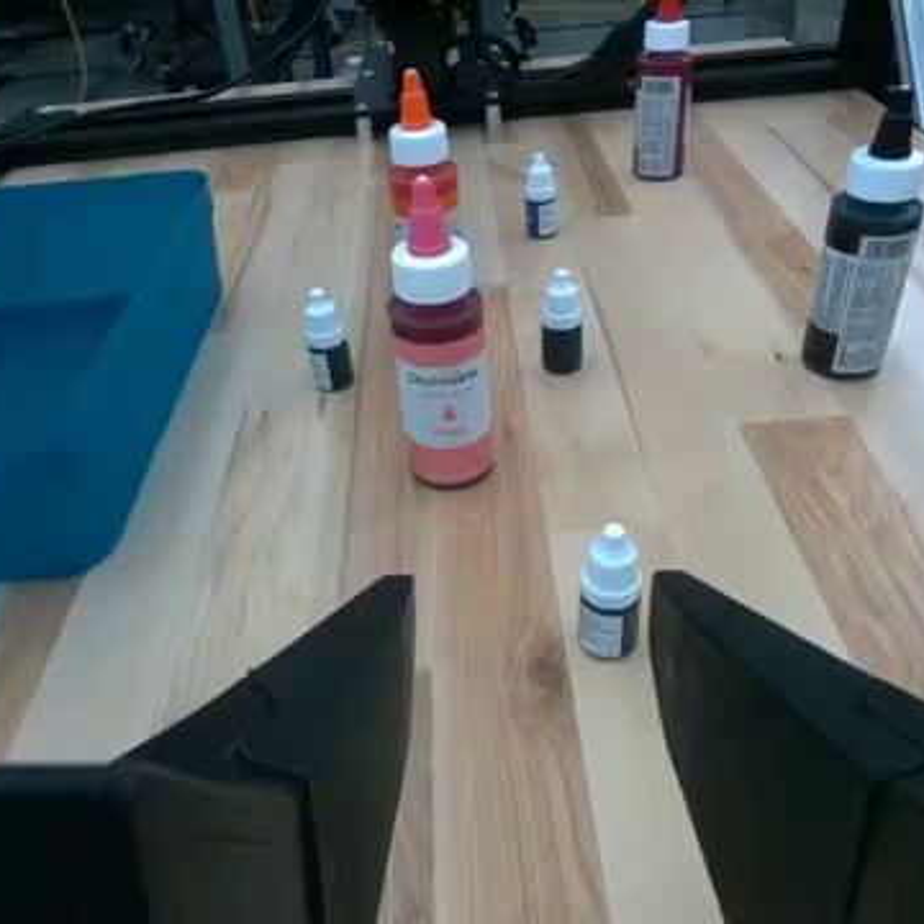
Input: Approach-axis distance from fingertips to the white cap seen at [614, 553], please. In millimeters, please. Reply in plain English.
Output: In the pointing direction, the distance still to close between the jaws and the white cap seen at [614, 553] is 127 mm.
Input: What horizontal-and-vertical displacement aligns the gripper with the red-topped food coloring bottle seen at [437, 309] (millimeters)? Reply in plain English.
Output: Aiming the tool tip at the red-topped food coloring bottle seen at [437, 309] without moving forward requires 20 mm to the left and 9 mm up.
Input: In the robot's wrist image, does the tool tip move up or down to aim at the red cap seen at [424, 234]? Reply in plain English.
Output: In the camera picture, the jaws need to travel toward the red cap seen at [424, 234] by going up.
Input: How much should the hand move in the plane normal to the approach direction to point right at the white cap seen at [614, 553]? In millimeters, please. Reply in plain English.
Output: Aligning the claw with the white cap seen at [614, 553] in gripper coordinates takes 34 mm to the right and 52 mm down.
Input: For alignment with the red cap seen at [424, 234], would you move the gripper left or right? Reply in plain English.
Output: The lateral correction needed for the red cap seen at [424, 234] is to the left.
